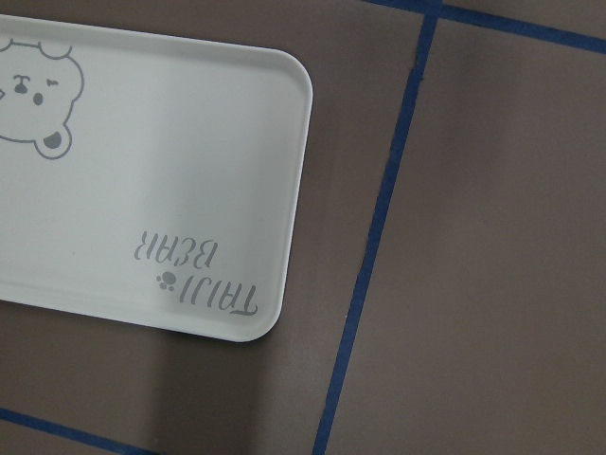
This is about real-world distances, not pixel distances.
Prompt: Calculate the distance from pixel (45, 170) to pixel (354, 37). A rough figure will do.
Response: 265 millimetres

Prompt: i need the depth for pixel (470, 374)
A rough figure will do.
Response: 342 millimetres

Prompt: Distance between pixel (332, 123) and pixel (470, 374) please
A rough figure will do.
Response: 222 millimetres

Prompt: How long would a straight line from pixel (141, 397) to pixel (355, 320) be? A rough figure will do.
Response: 188 millimetres

